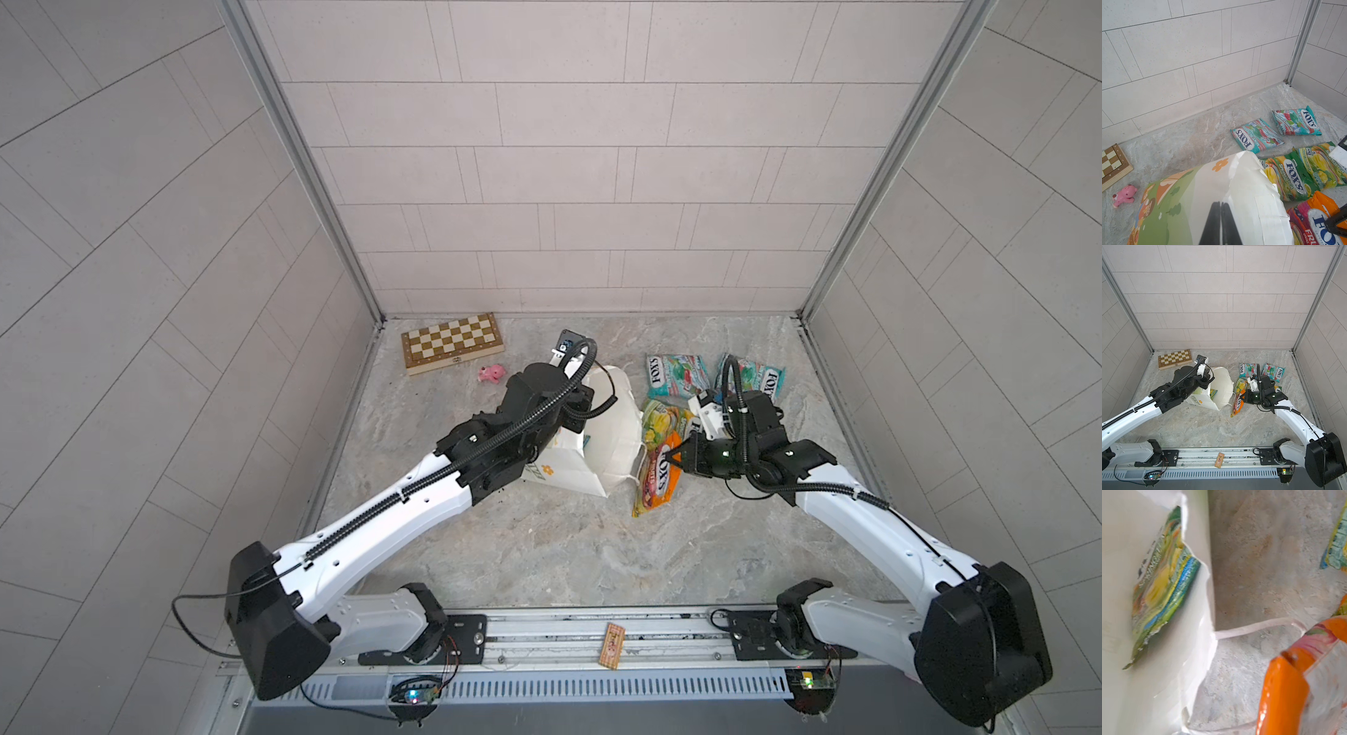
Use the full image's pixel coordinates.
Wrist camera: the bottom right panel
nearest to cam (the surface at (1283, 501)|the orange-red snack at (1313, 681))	The orange-red snack at (1313, 681).
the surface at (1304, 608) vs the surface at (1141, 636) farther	The surface at (1141, 636).
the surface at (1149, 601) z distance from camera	27.8 cm.
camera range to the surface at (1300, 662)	8.9 cm.
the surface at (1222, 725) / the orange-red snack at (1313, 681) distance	22.6 cm.
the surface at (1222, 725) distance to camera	29.1 cm.
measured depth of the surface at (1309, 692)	8.5 cm.
